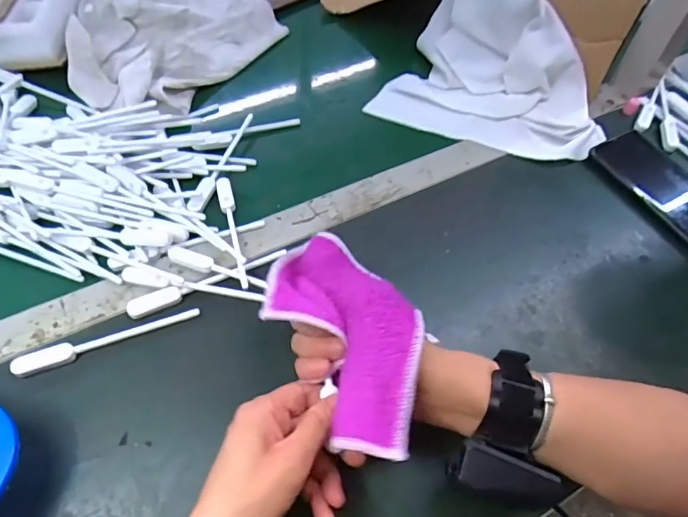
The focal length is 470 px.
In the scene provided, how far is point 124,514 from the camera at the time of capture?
31.6 cm

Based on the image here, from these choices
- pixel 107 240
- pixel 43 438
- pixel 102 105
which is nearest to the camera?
pixel 43 438

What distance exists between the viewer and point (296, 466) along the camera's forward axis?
10.86 inches

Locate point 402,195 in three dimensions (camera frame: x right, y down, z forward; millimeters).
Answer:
(61, -64, 495)

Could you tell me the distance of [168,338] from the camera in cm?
39.0

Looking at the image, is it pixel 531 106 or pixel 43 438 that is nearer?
pixel 43 438

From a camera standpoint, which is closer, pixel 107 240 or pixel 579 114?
pixel 107 240

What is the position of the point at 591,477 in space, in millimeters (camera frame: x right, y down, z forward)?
(174, 155, 325)

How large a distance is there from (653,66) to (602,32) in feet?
0.235

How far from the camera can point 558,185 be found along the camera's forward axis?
50.7cm

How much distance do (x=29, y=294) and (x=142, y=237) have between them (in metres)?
0.110

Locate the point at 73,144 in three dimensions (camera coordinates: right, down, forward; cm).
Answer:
(-26.4, -11.0, 46.8)

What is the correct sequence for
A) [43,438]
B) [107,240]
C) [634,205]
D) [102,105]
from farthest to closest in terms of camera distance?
[102,105] > [634,205] > [107,240] > [43,438]

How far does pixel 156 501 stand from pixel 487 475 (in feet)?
0.752

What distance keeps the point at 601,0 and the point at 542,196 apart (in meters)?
0.254

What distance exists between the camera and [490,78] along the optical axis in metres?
0.581

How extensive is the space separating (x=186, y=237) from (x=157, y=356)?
0.384 feet

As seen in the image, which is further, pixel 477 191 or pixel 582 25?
pixel 582 25

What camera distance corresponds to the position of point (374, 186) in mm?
499

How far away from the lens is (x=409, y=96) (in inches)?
22.95

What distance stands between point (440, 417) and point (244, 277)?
20.0 centimetres

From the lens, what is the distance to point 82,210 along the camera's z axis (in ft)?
1.463

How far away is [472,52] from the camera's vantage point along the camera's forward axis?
587 mm
